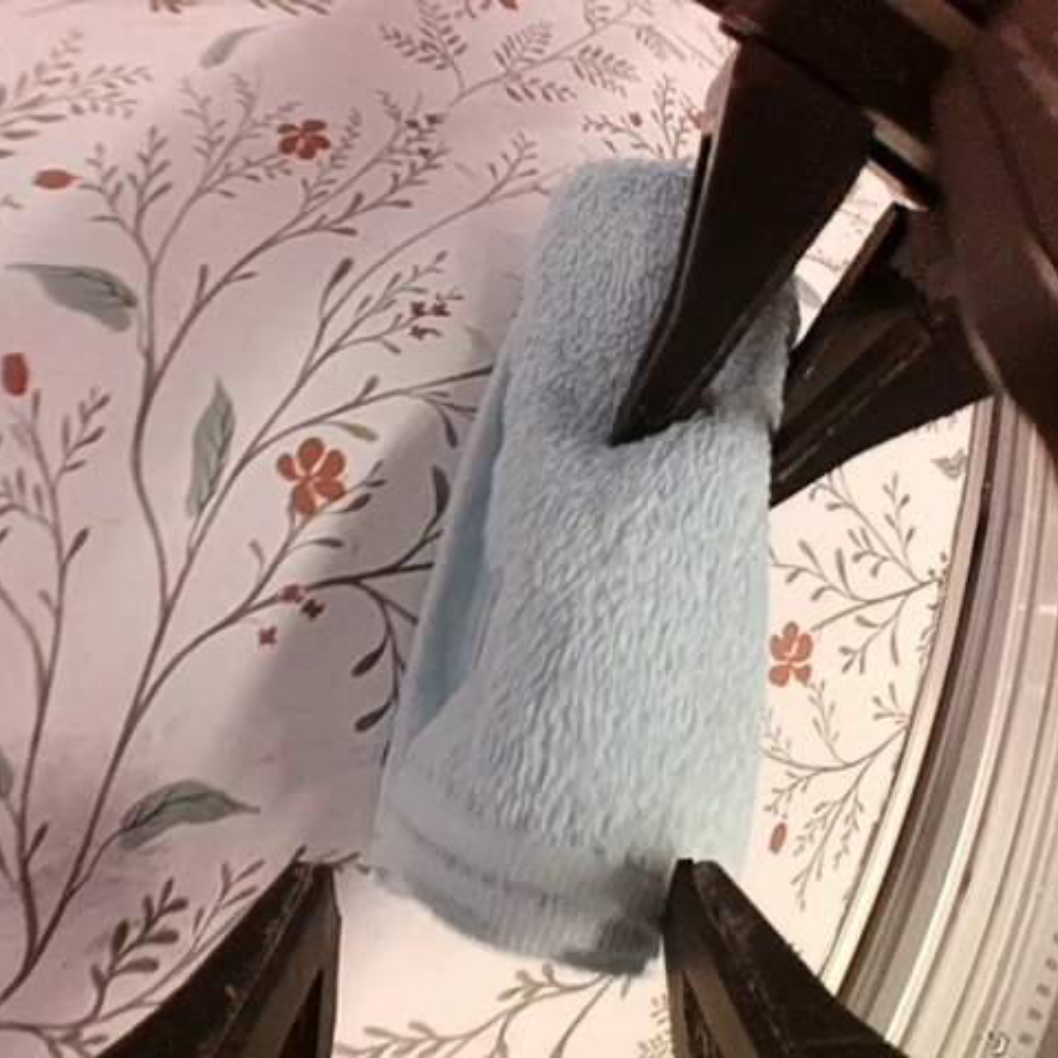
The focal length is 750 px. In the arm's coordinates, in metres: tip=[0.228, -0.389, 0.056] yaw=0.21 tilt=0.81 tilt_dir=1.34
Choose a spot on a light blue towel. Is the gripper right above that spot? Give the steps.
Light blue towel: pixel (578, 726)
Spot straight below the gripper: (502, 898)
Error right in the picture ≈ 0.008 m
Error up in the picture ≈ 0.025 m
Picture right, in the arm's axes = (cos(yaw), sin(yaw)) = (cos(0.21), sin(0.21)) = (0.978, 0.208)
Picture up, in the arm's axes = (-sin(yaw), cos(yaw)) = (-0.208, 0.978)
Move = error right × picture right + error up × picture up = 0.008 × (0.978, 0.208) + 0.025 × (-0.208, 0.978) = (0.003, 0.026) m
Target = tip + move = (0.228, -0.389) + (0.003, 0.026) = (0.231, -0.363) m
Distance to move = √(0.003² + 0.026²) = 0.026 m
Lined up (within 0.02 m)? 0.026 ≥ 0.02, so no
